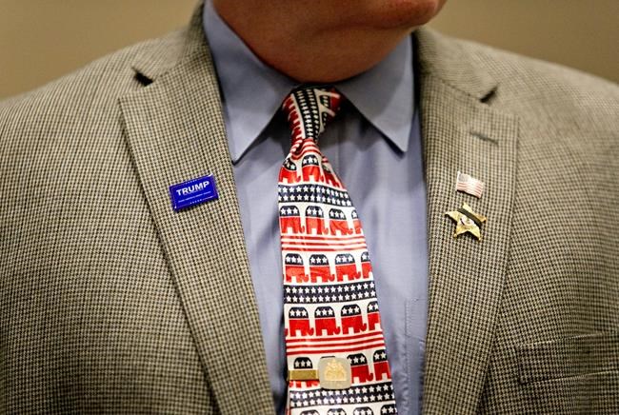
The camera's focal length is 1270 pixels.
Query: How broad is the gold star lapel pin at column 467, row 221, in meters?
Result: 0.028 meters
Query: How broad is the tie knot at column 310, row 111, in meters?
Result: 0.047 meters
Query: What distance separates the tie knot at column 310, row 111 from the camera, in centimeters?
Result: 99.9 centimeters
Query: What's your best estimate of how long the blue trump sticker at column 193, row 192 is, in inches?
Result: 1.3 inches
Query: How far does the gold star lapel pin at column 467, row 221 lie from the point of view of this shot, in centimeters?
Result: 95.6 centimeters
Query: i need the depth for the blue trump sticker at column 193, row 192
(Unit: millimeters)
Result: 945 millimeters
